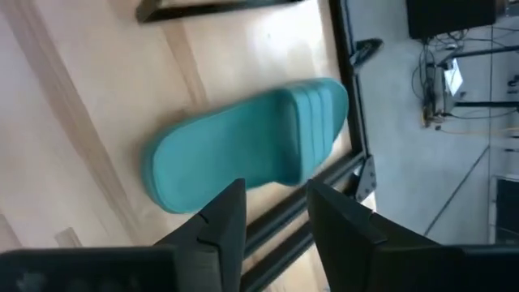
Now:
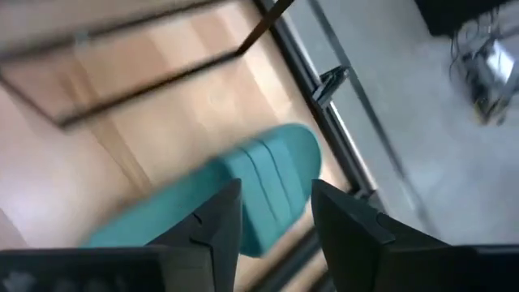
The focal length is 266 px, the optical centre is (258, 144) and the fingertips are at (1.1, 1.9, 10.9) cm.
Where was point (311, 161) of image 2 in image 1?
[341, 116]
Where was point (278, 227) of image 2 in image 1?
[313, 162]
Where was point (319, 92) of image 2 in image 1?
[354, 57]
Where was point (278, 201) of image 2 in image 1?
[317, 141]
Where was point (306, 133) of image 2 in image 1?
[342, 91]
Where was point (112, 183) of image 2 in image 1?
[176, 94]
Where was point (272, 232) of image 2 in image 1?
[310, 164]
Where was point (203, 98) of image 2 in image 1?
[261, 32]
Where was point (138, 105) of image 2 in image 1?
[208, 21]
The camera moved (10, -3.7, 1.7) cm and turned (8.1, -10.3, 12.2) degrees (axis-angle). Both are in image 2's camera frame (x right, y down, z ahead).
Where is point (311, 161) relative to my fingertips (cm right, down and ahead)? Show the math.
In image 1: (341, 116)
Lens distortion: small
Without the rotation = (341, 116) rotated by (-8.1, 10.3, -12.2) degrees = (391, 130)
Parallax in x = 391 − 311 = 80 px
Pixels from centre = 391 − 258 = 133 px
Depth = (focal length × move right − pixels from centre × move ahead) ÷ parallax = (266 × 10 − 133 × 1.7) ÷ 80 = (2660 − 226.1) ÷ 80 = 2433.9 ÷ 80 = 30.4 cm
Right of the camera = (x − centre x) × depth ÷ focal length = (311 − 258) × 30.4 ÷ 266 = 6.1 cm
Down from the camera = (y − centre y) × depth ÷ focal length = (161 − 144) × 30.4 ÷ 266 = 1.9 cm
Offset = (right, down, depth) − fingertips = (6.1, 1.9, 30.4) − (1.1, 1.9, 10.9) = (5.0, 0.0, 19.5) cm
Between the fingers? no
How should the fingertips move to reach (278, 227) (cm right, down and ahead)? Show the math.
In image 1: (313, 162)
Lens distortion: small
Without the rotation = (313, 162) rotated by (-8.1, 10.3, -12.2) degrees = (374, 184)
Parallax in x = 374 − 278 = 96 px
Pixels from centre = 374 − 258 = 116 px
Depth = (focal length × move right − pixels from centre × move ahead) ÷ parallax = (266 × 10 − 116 × 1.7) ÷ 96 = (2660 − 197.2) ÷ 96 = 2462.8 ÷ 96 = 25.7 cm
Right of the camera = (x − centre x) × depth ÷ focal length = (278 − 258) × 25.7 ÷ 266 = 1.9 cm
Down from the camera = (y − centre y) × depth ÷ focal length = (227 − 144) × 25.7 ÷ 266 = 8.0 cm
Offset = (right, down, depth) − fingertips = (1.9, 8.0, 25.7) − (1.1, 1.9, 10.9) = (0.8, 6.1, 14.8) cm
Between the fingers? no
